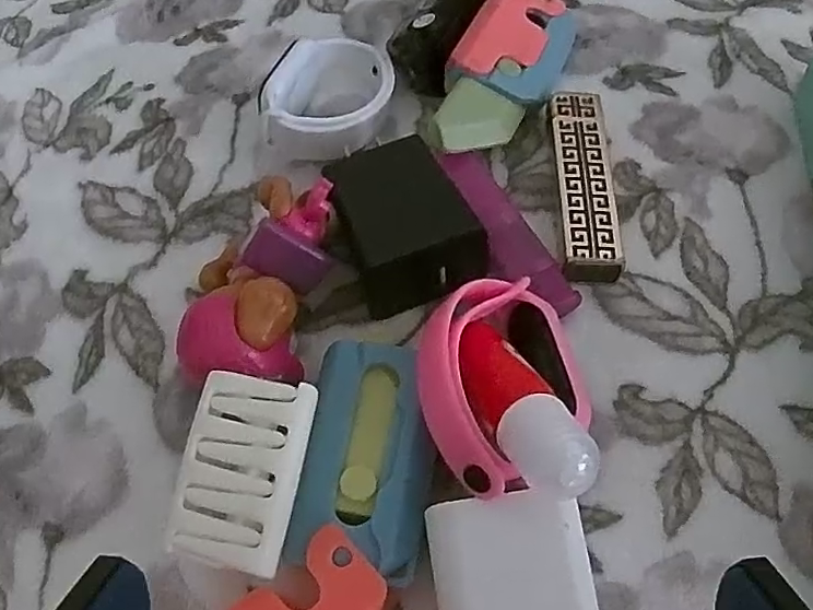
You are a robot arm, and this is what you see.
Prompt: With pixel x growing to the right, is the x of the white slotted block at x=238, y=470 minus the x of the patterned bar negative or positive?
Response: Negative.

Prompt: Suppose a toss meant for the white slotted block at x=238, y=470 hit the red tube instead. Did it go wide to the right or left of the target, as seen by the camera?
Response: Right.

